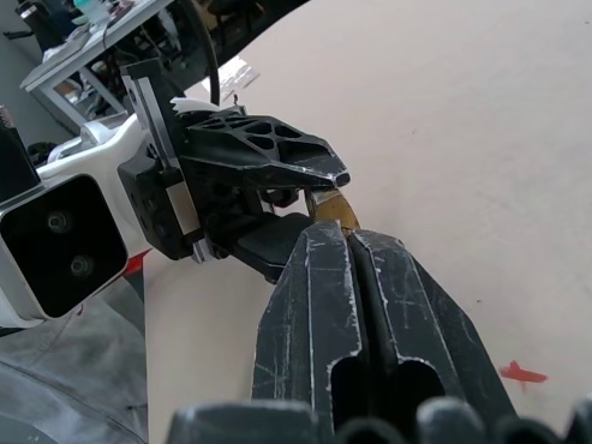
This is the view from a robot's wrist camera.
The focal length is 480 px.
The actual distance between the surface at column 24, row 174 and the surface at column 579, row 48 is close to 30.6 cm.
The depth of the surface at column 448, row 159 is 27.5 cm.
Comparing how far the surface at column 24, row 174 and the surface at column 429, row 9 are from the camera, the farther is the surface at column 429, row 9.
